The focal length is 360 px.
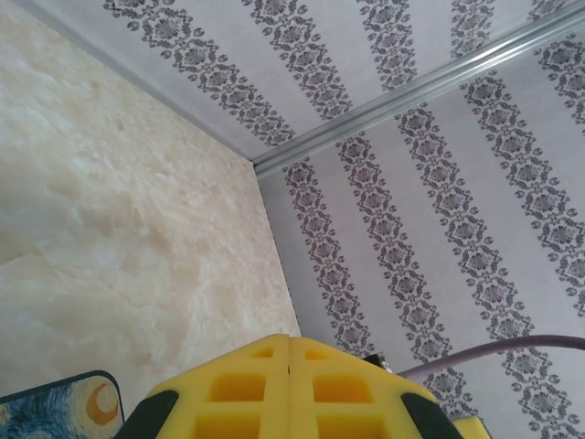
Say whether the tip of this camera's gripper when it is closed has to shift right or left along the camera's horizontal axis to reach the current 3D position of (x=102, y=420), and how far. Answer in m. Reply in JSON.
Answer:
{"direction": "left", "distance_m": 0.096}

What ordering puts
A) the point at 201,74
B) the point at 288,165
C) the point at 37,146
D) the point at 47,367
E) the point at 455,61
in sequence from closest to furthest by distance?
the point at 47,367 < the point at 37,146 < the point at 201,74 < the point at 455,61 < the point at 288,165

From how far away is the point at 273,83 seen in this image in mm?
616

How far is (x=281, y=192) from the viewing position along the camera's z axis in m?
0.821

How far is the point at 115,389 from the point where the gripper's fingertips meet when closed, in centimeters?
15.3

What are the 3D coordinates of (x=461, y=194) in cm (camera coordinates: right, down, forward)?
(32.8, -5.3, 67.2)

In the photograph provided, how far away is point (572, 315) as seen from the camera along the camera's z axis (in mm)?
574

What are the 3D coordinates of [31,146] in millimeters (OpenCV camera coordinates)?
(-212, -63, 295)

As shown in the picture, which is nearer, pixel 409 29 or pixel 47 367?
pixel 47 367

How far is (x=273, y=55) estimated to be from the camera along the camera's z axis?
1.825 ft

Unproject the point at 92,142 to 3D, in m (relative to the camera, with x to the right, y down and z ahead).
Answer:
(-0.196, -0.081, 0.361)

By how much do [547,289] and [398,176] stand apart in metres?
0.322

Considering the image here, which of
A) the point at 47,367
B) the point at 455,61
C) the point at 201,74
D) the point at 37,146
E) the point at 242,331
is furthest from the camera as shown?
the point at 455,61

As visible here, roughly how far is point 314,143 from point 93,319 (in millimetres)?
603

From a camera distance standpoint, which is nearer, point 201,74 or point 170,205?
point 170,205

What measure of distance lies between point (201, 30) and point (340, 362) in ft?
1.663

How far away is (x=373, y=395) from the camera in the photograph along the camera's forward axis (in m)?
0.065

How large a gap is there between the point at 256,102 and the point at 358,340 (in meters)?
0.490

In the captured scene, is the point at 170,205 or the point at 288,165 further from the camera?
the point at 288,165

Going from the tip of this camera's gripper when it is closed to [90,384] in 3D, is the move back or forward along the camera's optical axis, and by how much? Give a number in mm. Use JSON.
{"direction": "forward", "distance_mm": 92}

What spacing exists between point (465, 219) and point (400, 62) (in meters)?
0.311

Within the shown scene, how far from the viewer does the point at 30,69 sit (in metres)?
0.324

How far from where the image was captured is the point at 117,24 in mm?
430

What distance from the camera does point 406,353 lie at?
2.165 ft

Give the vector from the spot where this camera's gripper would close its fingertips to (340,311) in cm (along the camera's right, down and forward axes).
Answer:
(10.7, 14.4, 62.7)

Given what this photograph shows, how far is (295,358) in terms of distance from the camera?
0.255ft

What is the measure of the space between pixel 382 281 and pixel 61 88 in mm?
592
